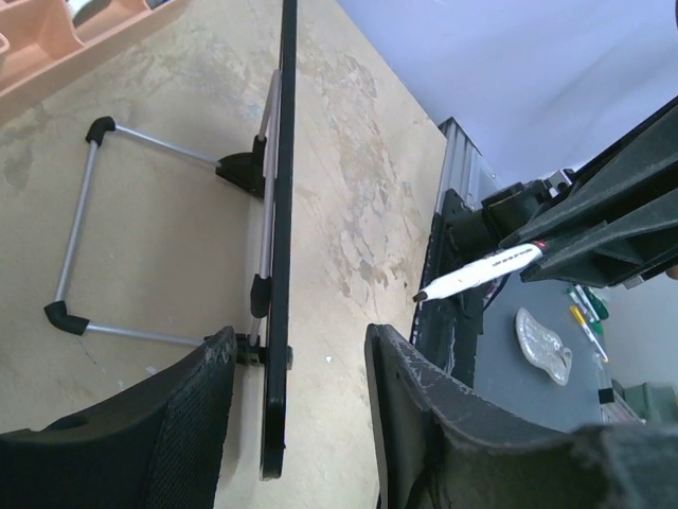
Ranking the surface at column 68, row 357 and the surface at column 636, row 336 by depth, the farther comes out as the surface at column 636, row 336.
Comparing how far the surface at column 206, row 227 and the surface at column 434, row 74 are from the camera, the farther is the surface at column 434, row 74.
Looking at the surface at column 139, row 185 and the surface at column 122, row 325, the one further back is the surface at column 139, row 185.
The camera sees the surface at column 108, row 156 at a depth of 330 mm.
